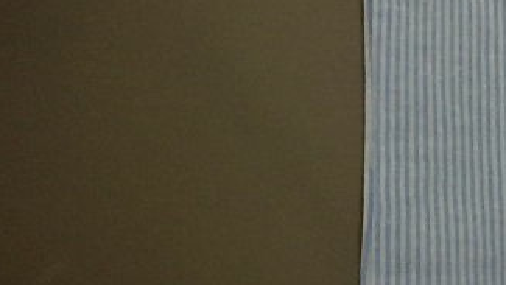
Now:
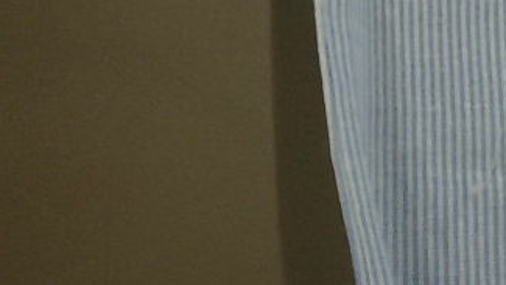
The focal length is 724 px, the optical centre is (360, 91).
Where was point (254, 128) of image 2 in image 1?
[337, 232]
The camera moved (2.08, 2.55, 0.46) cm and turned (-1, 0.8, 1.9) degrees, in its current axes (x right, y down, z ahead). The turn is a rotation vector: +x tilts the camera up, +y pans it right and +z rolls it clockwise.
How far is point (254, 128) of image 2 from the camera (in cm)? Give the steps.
Same point in image 1: (337, 232)
Lens distortion: small
Corrected for the turn = (337, 232) rotated by (1, -0.8, -1.9) degrees = (331, 220)
Disparity in y = 220 − 128 = 92 px
Pixels from centre = 220 − 91 = 129 px
Depth = (focal length × move down − pixels from centre × move ahead) ÷ disparity = (724 × 2.55 − 129 × 0.46) ÷ 92 = (1846.2 − 59.34) ÷ 92 = 1786.86 ÷ 92 = 19.4 cm
